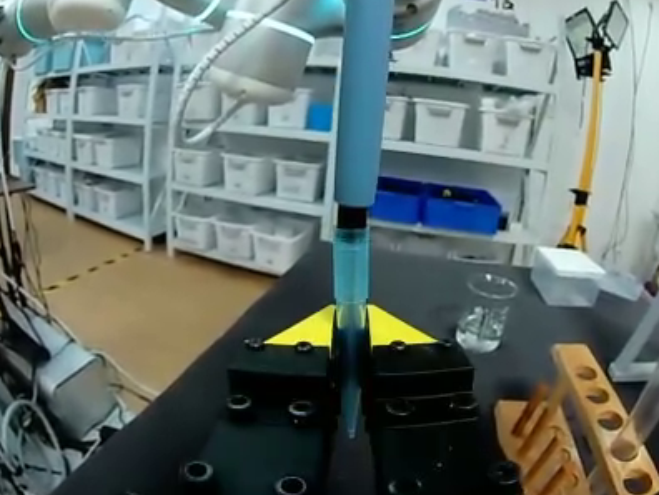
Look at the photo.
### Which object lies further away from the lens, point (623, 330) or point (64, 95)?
Looking at point (623, 330) and point (64, 95), the one further back is point (64, 95).

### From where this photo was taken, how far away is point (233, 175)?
Relative to the camera, point (233, 175) sits at a depth of 208 cm.

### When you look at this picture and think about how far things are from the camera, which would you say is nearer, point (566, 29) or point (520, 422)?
Looking at point (566, 29) and point (520, 422), what sits nearer the lens is point (520, 422).

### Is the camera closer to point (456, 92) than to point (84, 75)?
yes

